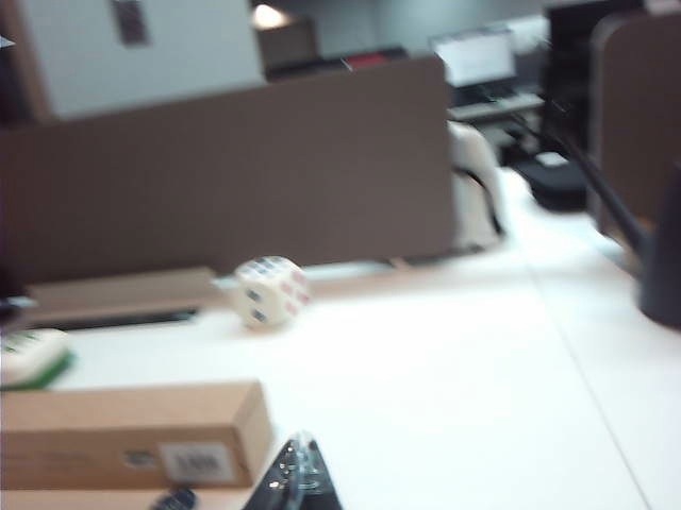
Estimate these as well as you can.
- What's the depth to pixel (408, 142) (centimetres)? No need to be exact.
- 72 cm
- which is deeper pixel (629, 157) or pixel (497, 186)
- pixel (497, 186)
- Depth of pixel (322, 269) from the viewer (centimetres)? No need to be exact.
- 88 cm
